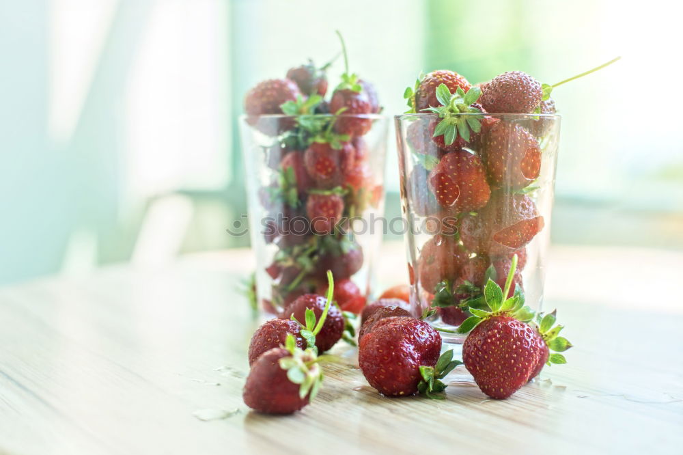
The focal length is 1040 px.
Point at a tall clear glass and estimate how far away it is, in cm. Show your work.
Pixel: (477, 210)
Endpoints: (448, 341), (497, 115)
Size in pixels = √((497 − 448)² + (341 − 115)²) = 231 px
Physical size ≈ 11.6 cm
Depth = focal length × physical size / size in pixels = 1040 × 11.6 / 231 = 52.2 cm
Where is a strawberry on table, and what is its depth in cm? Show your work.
Pixel: (404, 357)
Endpoints: (359, 342), (449, 371)
Size in pixels = √((449 − 359)² + (371 − 342)²) = 95 px
Physical size ≈ 4.5 cm
Depth = focal length × physical size / size in pixels = 1040 × 4.5 / 95 = 49.3 cm
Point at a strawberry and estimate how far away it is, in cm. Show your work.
Pixel: (352, 102)
Endpoints: (338, 33), (356, 135)
Size in pixels = √((356 − 338)² + (135 − 33)²) = 104 px
Physical size ≈ 6.2 cm
Depth = focal length × physical size / size in pixels = 1040 × 6.2 / 104 = 62.0 cm
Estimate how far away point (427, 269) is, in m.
0.55
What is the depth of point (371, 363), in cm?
49.7
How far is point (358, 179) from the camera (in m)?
0.64
